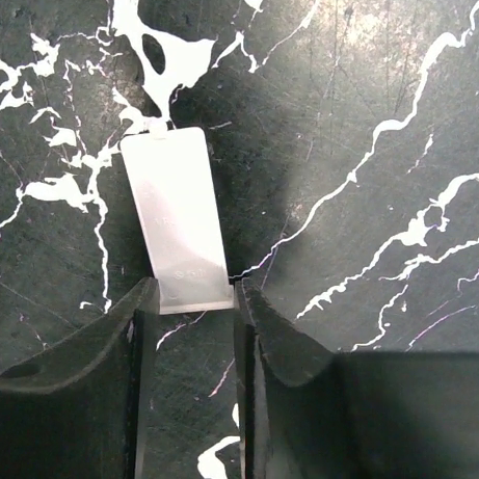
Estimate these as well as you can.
Tell me if the small smooth white rectangle would slide into a 40 millimetres opening without touching the sides.
[a] Yes
[b] No
-> [a] Yes
